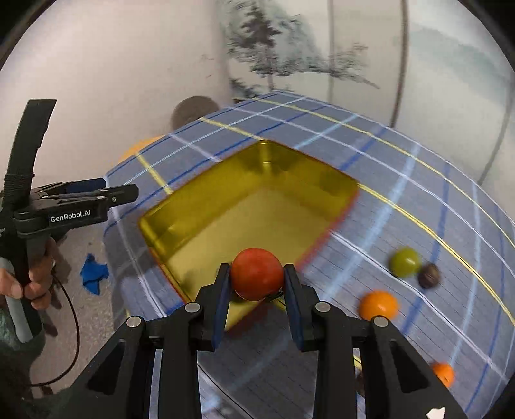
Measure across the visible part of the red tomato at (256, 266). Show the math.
Actual size ≈ 3.1 cm
Endpoints: (255, 247), (258, 301)
Size in the image = √((258 - 255)² + (301 - 247)²) = 54 px
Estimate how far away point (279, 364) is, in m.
0.15
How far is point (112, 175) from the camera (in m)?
0.40
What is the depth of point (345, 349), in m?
0.05
